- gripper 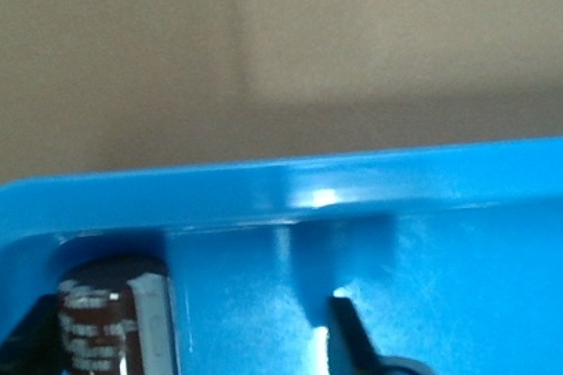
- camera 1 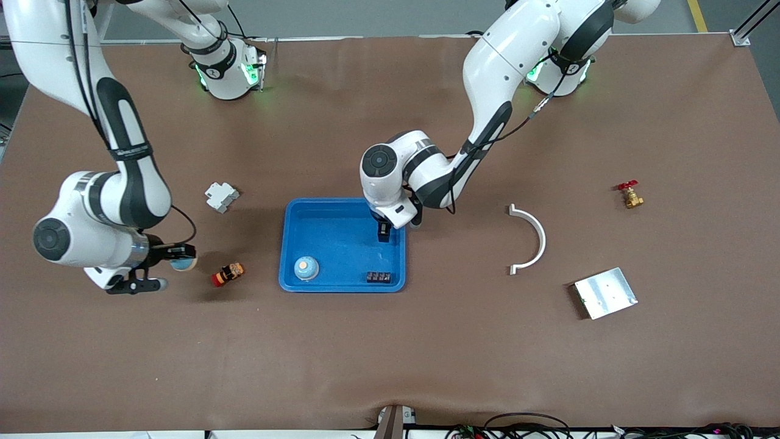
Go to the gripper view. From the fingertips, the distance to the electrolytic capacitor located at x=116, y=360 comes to 4 centimetres.
